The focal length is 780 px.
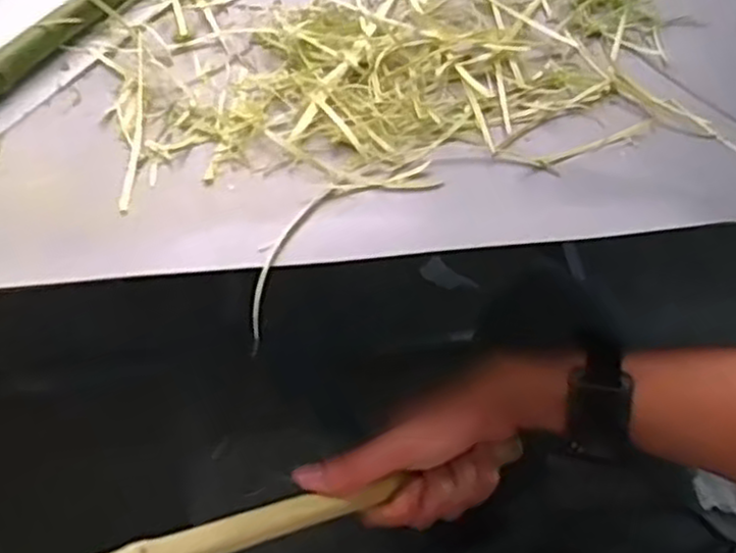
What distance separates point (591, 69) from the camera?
1.615ft

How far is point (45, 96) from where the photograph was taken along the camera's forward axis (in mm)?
465

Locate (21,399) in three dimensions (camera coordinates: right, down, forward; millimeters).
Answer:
(-497, 174, 1154)

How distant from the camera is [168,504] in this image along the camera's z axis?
1.106 m

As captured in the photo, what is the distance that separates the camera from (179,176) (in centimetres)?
43.4

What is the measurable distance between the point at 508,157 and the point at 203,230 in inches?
7.06

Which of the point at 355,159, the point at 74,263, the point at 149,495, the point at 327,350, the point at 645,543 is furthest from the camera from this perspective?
the point at 149,495

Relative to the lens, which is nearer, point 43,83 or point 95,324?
point 43,83

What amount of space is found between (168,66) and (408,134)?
6.18 inches

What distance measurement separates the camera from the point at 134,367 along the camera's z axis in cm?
113.9

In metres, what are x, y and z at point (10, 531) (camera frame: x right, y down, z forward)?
(-0.494, 0.349, 1.129)

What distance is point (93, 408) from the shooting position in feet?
3.755

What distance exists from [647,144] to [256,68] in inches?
9.79

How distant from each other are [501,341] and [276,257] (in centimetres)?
60.3

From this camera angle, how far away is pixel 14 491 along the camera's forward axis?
3.736ft

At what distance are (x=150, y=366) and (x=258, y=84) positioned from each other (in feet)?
2.455

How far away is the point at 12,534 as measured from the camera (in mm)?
1128

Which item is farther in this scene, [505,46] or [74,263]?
[505,46]

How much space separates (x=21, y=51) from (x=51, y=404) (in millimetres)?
804

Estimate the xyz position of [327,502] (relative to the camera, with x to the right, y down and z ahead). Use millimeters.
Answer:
(-22, 126, 451)

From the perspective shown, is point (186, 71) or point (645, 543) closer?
point (186, 71)

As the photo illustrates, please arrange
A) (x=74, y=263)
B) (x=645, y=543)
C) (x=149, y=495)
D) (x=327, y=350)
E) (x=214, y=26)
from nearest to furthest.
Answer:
1. (x=74, y=263)
2. (x=214, y=26)
3. (x=645, y=543)
4. (x=327, y=350)
5. (x=149, y=495)

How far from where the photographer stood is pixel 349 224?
411 millimetres
